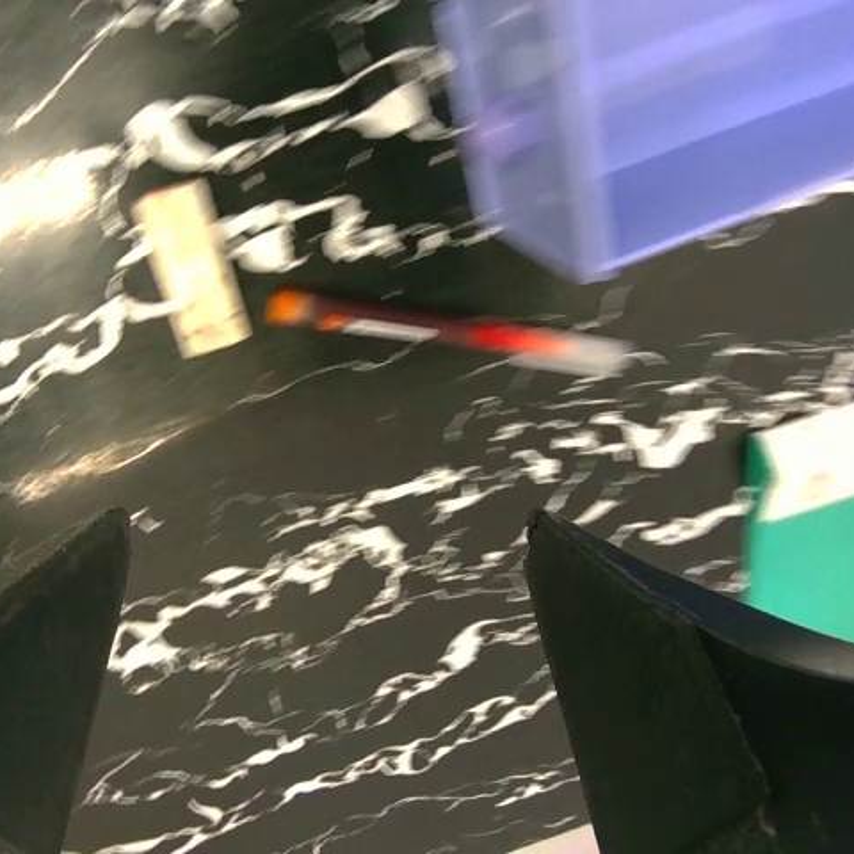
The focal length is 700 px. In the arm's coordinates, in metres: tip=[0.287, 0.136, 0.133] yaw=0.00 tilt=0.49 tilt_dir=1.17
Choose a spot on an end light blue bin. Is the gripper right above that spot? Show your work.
End light blue bin: at (634, 125)
Spot straight below the gripper: (260, 353)
Offset right in the image ≈ 0.133 m
Offset up in the image ≈ 0.077 m
Image right, in the arm's axes = (cos(yaw), sin(yaw)) = (cos(0.00), sin(0.00)) = (1.000, 0.000)
Image up, in the arm's axes = (-sin(yaw), cos(yaw)) = (0.000, 1.000)
Move = offset right · image right + offset up · image up = 0.133 · (1.000, 0.000) + 0.077 · (0.000, 1.000) = (0.133, 0.077) m
New position = tip + move = (0.287, 0.136) + (0.133, 0.077) = (0.420, 0.213) m
Length of the move = √(0.133² + 0.077²) = 0.154 m
Lined up (within 0.02 m)? 0.154 ≥ 0.02, so no
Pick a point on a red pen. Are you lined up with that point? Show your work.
Red pen: at (534, 347)
Spot straight below the gripper: (260, 353)
Offset right in the image ≈ 0.105 m
Offset up in the image ≈ -0.003 m
Image right, in the arm's axes = (cos(yaw), sin(yaw)) = (cos(0.00), sin(0.00)) = (1.000, 0.000)
Image up, in the arm's axes = (-sin(yaw), cos(yaw)) = (0.000, 1.000)
Move = offset right · image right + offset up · image up = 0.105 · (1.000, 0.000) + (-0.003) · (0.000, 1.000) = (0.105, -0.003) m
New position = tip + move = (0.287, 0.136) + (0.105, -0.003) = (0.392, 0.133) m
Length of the move = √(0.105² + (-0.003)²) = 0.105 m
Lined up (within 0.02 m)? 0.105 ≥ 0.02, so no
